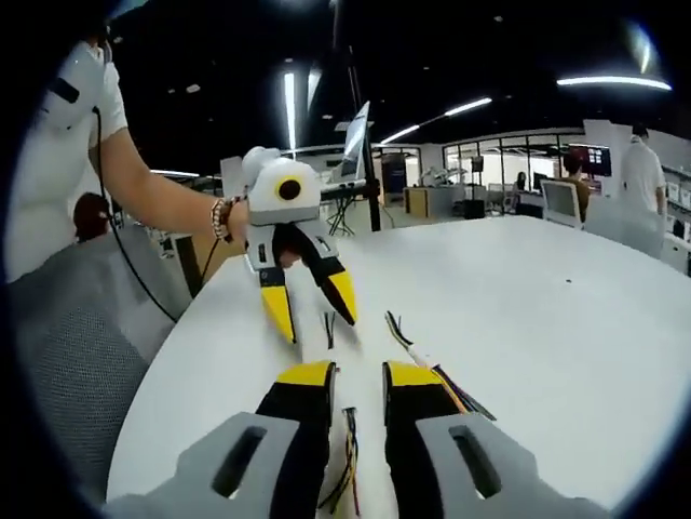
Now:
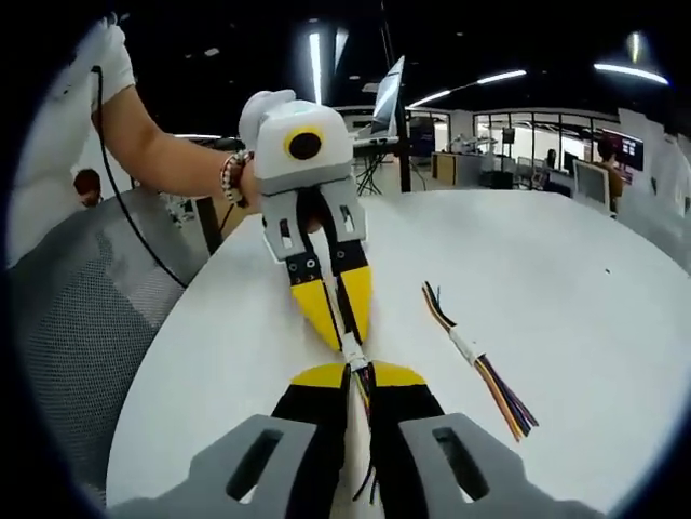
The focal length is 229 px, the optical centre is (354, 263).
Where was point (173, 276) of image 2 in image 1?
[163, 309]
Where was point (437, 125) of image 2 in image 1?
[408, 160]
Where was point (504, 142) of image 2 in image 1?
[474, 170]
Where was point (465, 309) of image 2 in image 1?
[423, 329]
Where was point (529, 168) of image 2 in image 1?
[500, 193]
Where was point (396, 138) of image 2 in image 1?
[364, 181]
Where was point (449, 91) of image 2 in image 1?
[418, 125]
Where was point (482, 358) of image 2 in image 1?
[436, 368]
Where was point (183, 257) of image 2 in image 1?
[170, 293]
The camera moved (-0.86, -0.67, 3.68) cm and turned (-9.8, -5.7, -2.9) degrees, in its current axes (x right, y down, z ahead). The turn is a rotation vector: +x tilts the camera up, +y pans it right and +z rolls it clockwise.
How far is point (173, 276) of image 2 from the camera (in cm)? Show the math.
Match in image 1: (163, 309)
Lens distortion: too large to triangulate
Estimated depth ≈ 24.5 cm
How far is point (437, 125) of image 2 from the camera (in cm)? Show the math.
Match in image 1: (408, 160)
Lens distortion: too large to triangulate
Estimated depth ≈ 510.3 cm
